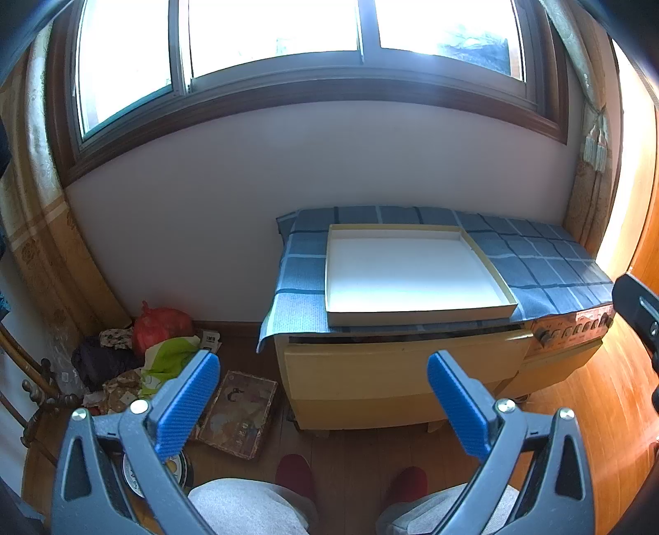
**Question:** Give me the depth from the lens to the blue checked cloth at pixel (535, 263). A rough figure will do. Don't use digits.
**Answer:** Thirty-nine centimetres

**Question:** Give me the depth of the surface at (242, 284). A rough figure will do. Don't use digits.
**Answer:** Seventy-eight centimetres

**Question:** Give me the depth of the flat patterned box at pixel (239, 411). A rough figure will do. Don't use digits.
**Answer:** Sixty-seven centimetres

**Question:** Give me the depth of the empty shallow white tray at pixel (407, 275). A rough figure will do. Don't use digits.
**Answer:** Forty centimetres

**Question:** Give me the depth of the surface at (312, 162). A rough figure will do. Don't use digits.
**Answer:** Fifty-four centimetres

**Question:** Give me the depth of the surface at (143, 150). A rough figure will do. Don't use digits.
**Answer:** Forty-nine centimetres

